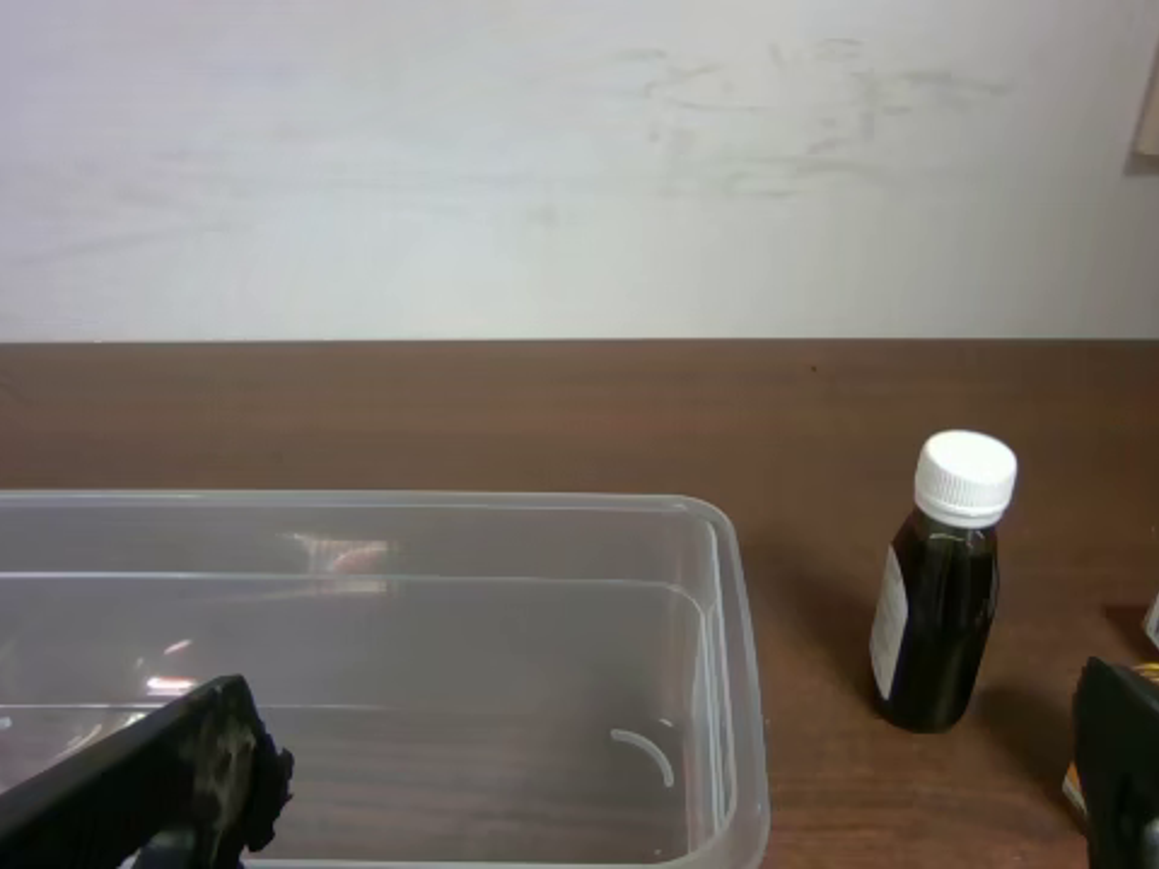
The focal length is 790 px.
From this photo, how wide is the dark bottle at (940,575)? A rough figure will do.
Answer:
Around 4 centimetres, I'd say.
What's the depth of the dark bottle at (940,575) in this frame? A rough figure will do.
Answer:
Approximately 27 centimetres.
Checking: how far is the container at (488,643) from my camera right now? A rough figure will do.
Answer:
29 centimetres or so.
